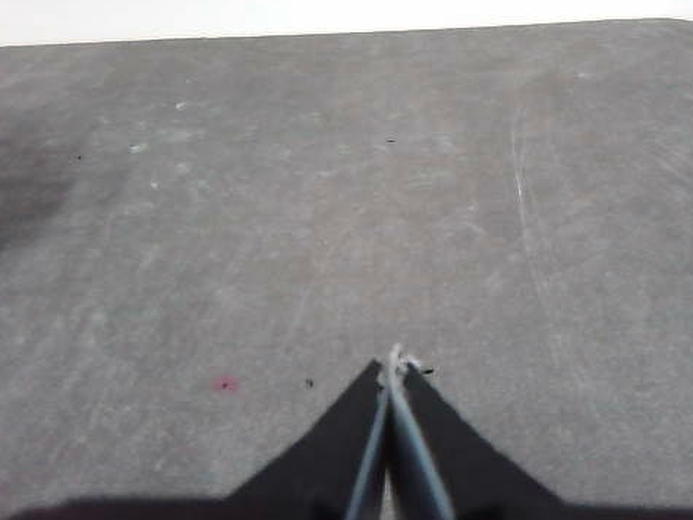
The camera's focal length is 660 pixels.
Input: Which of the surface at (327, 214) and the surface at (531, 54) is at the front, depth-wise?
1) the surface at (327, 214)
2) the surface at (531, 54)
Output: 1) the surface at (327, 214)
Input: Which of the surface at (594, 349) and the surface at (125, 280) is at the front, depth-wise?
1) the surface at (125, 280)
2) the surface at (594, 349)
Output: 2) the surface at (594, 349)
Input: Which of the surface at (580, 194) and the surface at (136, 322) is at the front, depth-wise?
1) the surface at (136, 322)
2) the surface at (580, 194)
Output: 1) the surface at (136, 322)
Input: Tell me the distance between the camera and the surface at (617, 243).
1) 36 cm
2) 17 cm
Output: 1) 36 cm
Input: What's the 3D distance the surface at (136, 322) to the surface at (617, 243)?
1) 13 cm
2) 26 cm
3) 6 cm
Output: 2) 26 cm
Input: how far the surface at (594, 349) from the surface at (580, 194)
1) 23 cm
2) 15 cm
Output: 2) 15 cm
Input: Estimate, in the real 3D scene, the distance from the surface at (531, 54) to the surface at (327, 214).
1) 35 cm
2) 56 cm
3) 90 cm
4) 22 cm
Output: 1) 35 cm
